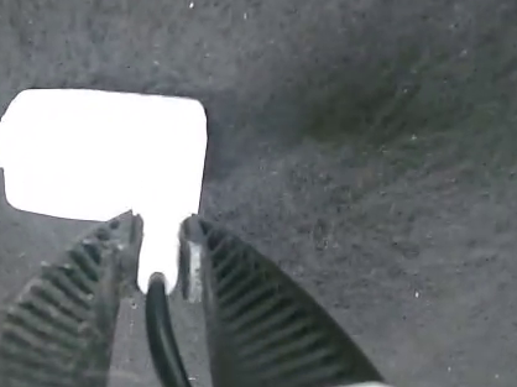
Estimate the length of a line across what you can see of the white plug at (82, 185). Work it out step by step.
Physical size ≈ 5.0 cm
Endpoints: (5, 178), (199, 198)
Size in the image = √((199 − 5)² + (198 − 178)²) = 195 px
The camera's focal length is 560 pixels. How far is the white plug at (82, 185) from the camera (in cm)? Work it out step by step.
Depth = focal length × physical size ÷ size in the image = 560 × 5.0 ÷ 195 = 14.4 cm
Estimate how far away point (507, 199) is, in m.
0.15
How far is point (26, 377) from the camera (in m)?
0.08
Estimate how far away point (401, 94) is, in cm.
13.6
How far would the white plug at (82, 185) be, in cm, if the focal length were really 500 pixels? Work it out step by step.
Depth = focal length × physical size ÷ size in the image = 500 × 5.0 ÷ 195 = 12.8 cm
